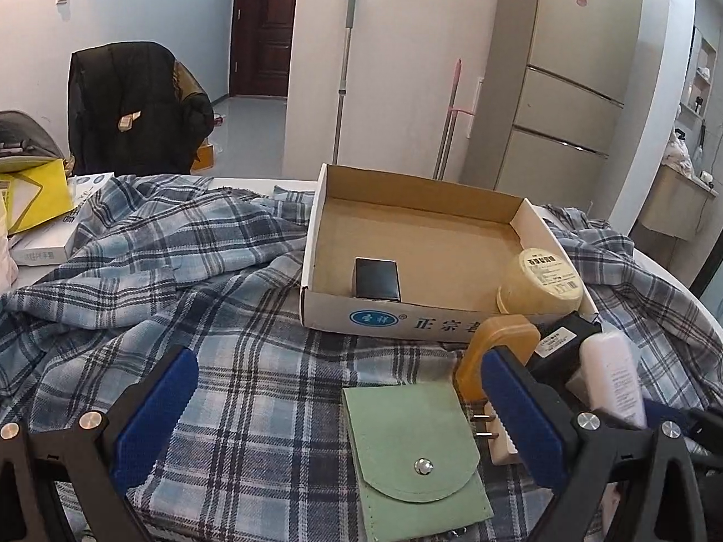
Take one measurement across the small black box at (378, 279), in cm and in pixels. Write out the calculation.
Actual size ≈ 3.2 cm
Opposite edges: (352, 277), (398, 281)
Size in the image = √((398 - 352)² + (281 - 277)²) = 46 px
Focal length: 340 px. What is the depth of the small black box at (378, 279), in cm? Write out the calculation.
Depth = focal length · actual size / size in the image = 340 · 3.2 / 46 = 23.7 cm
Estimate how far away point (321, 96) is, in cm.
154.9
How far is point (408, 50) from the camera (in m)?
1.393
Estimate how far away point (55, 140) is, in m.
1.284
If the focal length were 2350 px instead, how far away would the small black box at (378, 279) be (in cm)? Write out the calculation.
Depth = focal length · actual size / size in the image = 2350 · 3.2 / 46 = 163.5 cm
